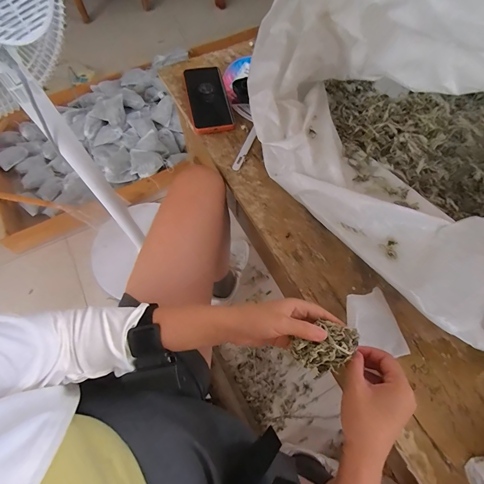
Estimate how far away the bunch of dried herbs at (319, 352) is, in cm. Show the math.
Opposite edges: (300, 364), (352, 328)
Actual size across the line of sight ≈ 7.1 cm
Apparent size = sqrt((352 - 300)^2 + (364 - 328)^2) = 63 px
Focal length ≈ 290 px
Distance from the camera = focal length * actual size / apparent size = 290 * 7.1 / 63 = 32.7 cm
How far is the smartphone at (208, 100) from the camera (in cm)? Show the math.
Opposite edges: (202, 67), (215, 132)
Actual size across the line of sight ≈ 13.1 cm
Apparent size = sqrt((215 - 202)^2 + (132 - 67)^2) = 66 px
Distance from the camera = focal length * actual size / apparent size = 290 * 13.1 / 66 = 57.6 cm
